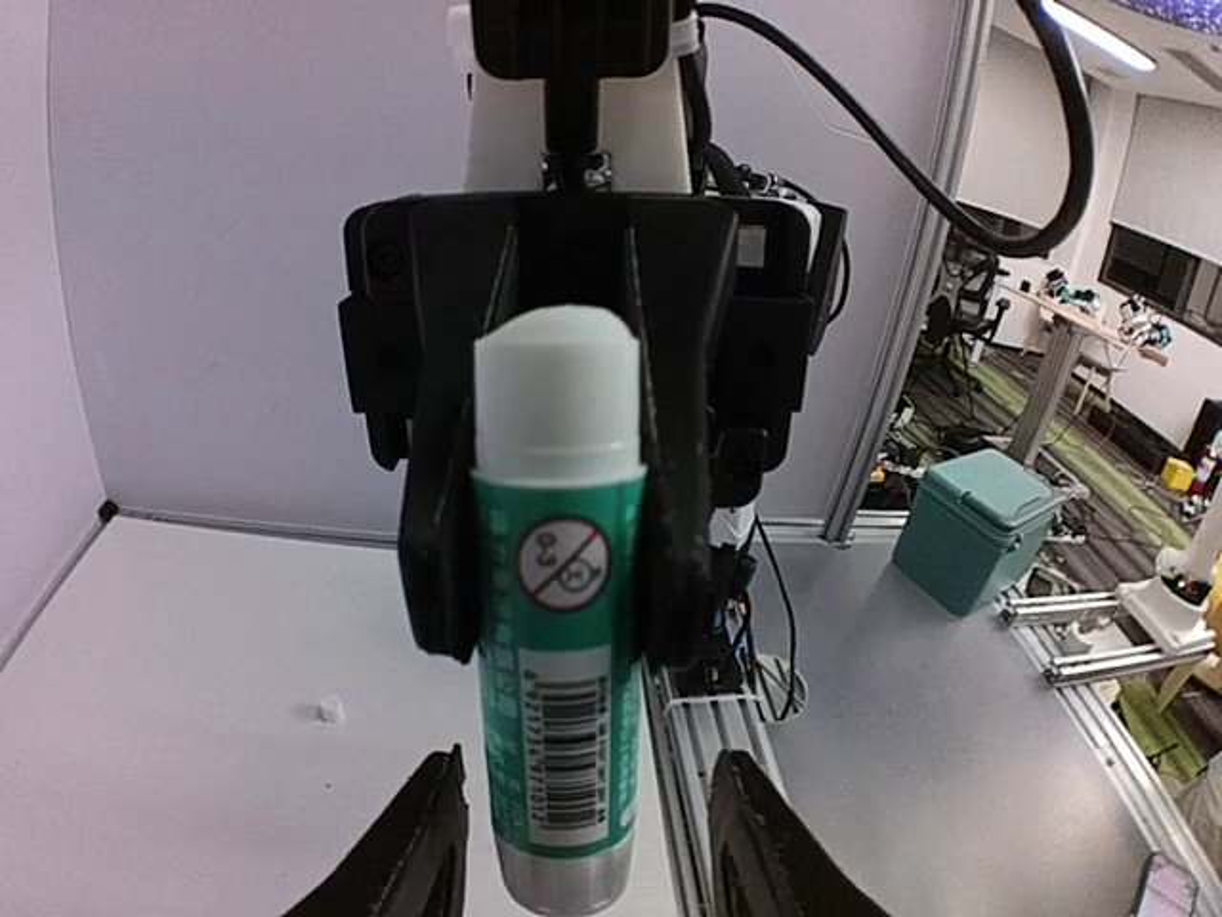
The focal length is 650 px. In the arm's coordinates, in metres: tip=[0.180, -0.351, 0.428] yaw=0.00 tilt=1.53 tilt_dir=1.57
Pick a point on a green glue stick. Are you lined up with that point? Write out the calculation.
Green glue stick: pixel (558, 652)
Where the gripper would land if lowered straight down: (591, 784)
Offset right in the image ≈ -0.008 m
Offset up in the image ≈ -0.010 m (measured parallel to the ground, though from here the point appears above the landing spot)
Image right, in the arm's axes = (cos(yaw), sin(yaw)) = (cos(0.00), sin(0.00)) = (1.000, 0.000)
Image up, in the arm's axes = (-sin(yaw), cos(yaw)) = (0.000, 1.000)
Move = offset right × image right + offset up × image up = -0.008 × (1.000, 0.000) + (-0.010) × (0.000, 1.000) = (-0.008, -0.010) m
Target = tip + move = (0.180, -0.351) + (-0.008, -0.010) = (0.172, -0.361) m
Distance to move = √((-0.008)² + (-0.010)²) = 0.013 m
Lined up (within 0.02 m)? 0.013 < 0.02, so yes
